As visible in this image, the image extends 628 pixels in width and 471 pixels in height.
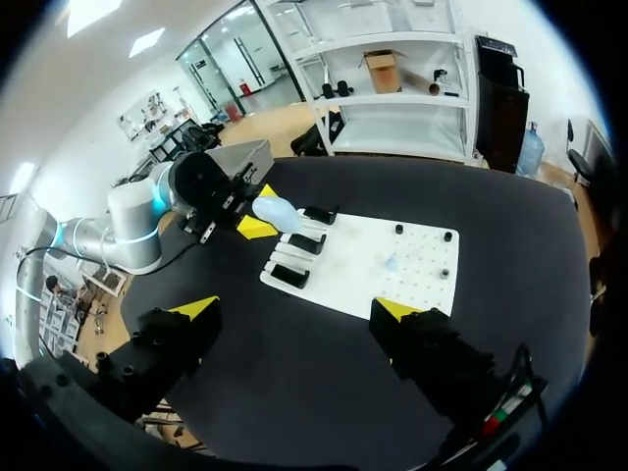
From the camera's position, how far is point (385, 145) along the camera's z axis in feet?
4.59

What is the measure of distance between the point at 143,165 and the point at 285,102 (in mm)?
2849

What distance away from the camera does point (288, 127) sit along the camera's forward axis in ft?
8.58

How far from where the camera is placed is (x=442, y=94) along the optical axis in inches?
33.12

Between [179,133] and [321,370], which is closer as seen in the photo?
[321,370]

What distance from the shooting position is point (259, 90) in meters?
3.35

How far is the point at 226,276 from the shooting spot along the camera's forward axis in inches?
14.82

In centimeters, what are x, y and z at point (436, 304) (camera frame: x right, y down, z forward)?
(17.3, 9.8, 21.4)

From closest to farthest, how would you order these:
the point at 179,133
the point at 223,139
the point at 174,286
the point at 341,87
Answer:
the point at 174,286 → the point at 341,87 → the point at 179,133 → the point at 223,139

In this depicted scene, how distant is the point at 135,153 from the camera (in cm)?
260.1

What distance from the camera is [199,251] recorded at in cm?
45.2

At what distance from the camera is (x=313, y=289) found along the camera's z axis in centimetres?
29.6

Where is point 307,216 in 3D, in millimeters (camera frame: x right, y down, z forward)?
(10, -22, 362)

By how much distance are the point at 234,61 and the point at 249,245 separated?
414.0cm

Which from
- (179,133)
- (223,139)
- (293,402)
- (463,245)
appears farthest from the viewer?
(223,139)

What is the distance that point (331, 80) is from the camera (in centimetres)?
146.3

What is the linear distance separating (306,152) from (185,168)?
1.61 m

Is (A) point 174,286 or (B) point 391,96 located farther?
(B) point 391,96

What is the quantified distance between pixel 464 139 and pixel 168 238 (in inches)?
74.08

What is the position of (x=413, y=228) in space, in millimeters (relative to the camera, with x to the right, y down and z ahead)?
(174, -1, 292)

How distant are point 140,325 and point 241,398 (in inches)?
10.70

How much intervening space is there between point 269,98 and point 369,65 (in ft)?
10.45
